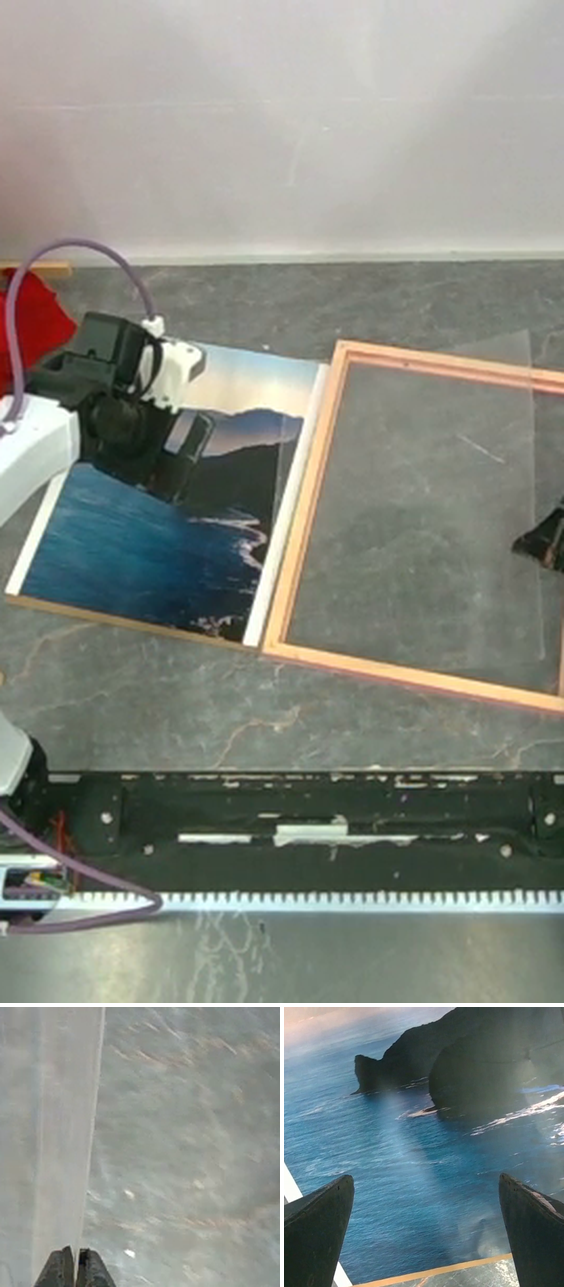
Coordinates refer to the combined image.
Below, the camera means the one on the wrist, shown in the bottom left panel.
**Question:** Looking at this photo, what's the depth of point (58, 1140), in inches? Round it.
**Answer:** 10 inches from the camera.

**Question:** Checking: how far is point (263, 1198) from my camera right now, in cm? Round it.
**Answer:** It's about 21 centimetres away.

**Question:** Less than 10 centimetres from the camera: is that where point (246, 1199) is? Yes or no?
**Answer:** no

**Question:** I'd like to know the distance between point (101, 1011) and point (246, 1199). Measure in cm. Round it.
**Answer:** ~9 centimetres

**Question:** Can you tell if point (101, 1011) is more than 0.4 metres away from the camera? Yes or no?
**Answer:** no

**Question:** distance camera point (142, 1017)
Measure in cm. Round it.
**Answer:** Close to 22 centimetres.

